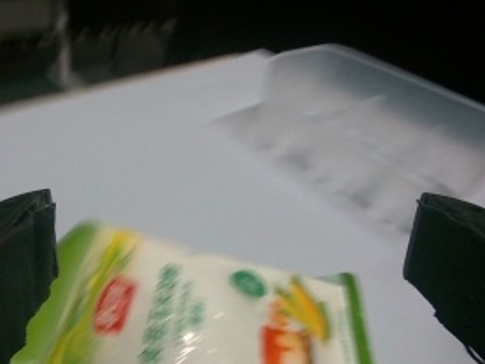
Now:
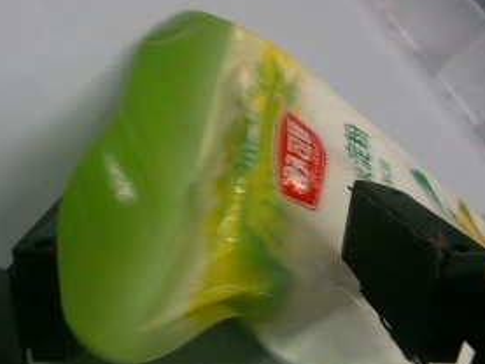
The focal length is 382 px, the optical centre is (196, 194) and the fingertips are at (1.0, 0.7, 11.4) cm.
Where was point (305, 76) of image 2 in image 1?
[142, 243]
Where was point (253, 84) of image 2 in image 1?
[94, 268]
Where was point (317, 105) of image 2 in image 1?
[143, 262]
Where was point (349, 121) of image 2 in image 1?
[167, 263]
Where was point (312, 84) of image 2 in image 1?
[146, 247]
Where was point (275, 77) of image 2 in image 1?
[113, 257]
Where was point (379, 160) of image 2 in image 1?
[183, 283]
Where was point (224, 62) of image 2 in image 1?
[85, 257]
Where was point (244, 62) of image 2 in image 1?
[96, 252]
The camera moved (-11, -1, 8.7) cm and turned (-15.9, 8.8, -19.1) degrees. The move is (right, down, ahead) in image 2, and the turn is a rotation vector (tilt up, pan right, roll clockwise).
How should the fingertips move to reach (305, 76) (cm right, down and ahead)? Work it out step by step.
Same point in image 1: (142, 243)
Lens distortion: small
Without the rotation = (142, 243) rotated by (15.9, -8.8, 19.1) degrees = (84, 106)
Disparity in x = 84 - 305 = -221 px
Pixels from centre = 84 - 196 = -112 px
Depth = (focal length × move right - pixels from centre × move ahead) / disparity = (382 × (-11) - (-112) × 8.7) / (-221) = (-4202 - (-974.4)) / (-221) = -3227.6 / (-221) = 14.6 cm
Right of the camera = (x - centre x) × depth / focal length = (305 - 196) × 14.6 / 382 = 4.2 cm
Down from the camera = (y - centre y) × depth / focal length = (76 - 194) × 14.6 / 382 = -4.5 cm
From the fingertips = (right, down, depth) - fingertips = (4.2, -4.5, 14.6) - (1.0, 0.7, 11.4) = (3.2, -5.2, 3.2) cm
Would the fingertips close on that exact spot? no
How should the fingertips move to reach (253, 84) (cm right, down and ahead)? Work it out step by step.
Same point in image 1: (94, 268)
Lens distortion: small
Without the rotation = (94, 268) rotated by (15.9, -8.8, 19.1) degrees = (27, 114)
Disparity in x = 27 - 253 = -226 px
Pixels from centre = 27 - 196 = -169 px
Depth = (focal length × move right - pixels from centre × move ahead) / disparity = (382 × (-11) - (-169) × 8.7) / (-226) = (-4202 - (-1470.3)) / (-226) = -2731.7 / (-226) = 12.1 cm
Right of the camera = (x - centre x) × depth / focal length = (253 - 196) × 12.1 / 382 = 1.8 cm
Down from the camera = (y - centre y) × depth / focal length = (84 - 194) × 12.1 / 382 = -3.5 cm
From the fingertips = (right, down, depth) - fingertips = (1.8, -3.5, 12.1) - (1.0, 0.7, 11.4) = (0.8, -4.2, 0.7) cm
Would the fingertips close on that exact spot? no
